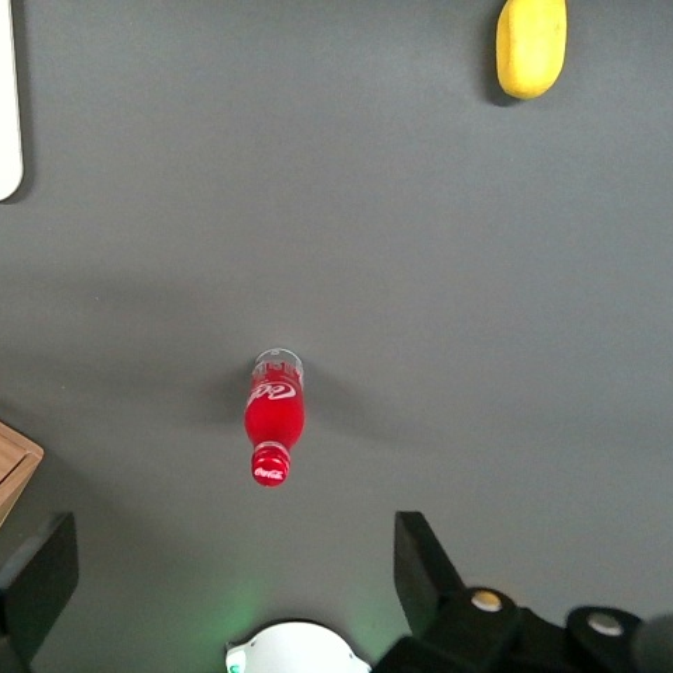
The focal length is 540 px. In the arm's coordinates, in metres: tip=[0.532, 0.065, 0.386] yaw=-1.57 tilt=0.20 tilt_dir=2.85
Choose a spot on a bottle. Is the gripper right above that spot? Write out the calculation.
Bottle: at (274, 414)
Spot straight below the gripper: (277, 262)
Gap right in the image: about 0.000 m
Gap up in the image: about -0.100 m
Image right, in the arm's axes = (cos(yaw), sin(yaw)) = (cos(-1.57), sin(-1.57)) = (0.001, -1.000)
Image up, in the arm's axes = (-sin(yaw), cos(yaw)) = (1.000, 0.001)
Move = gap right * image right + gap up * image up = 0.000 * (0.001, -1.000) + (-0.100) * (1.000, 0.001) = (-0.100, 0.000) m
New position = tip + move = (0.532, 0.065) + (-0.100, 0.000) = (0.432, 0.065) m
Distance to move = sqrt((-0.100)^2 + 0.000^2) = 0.100 m
Lined up (within 0.02 m)? 0.100 >= 0.02, so no
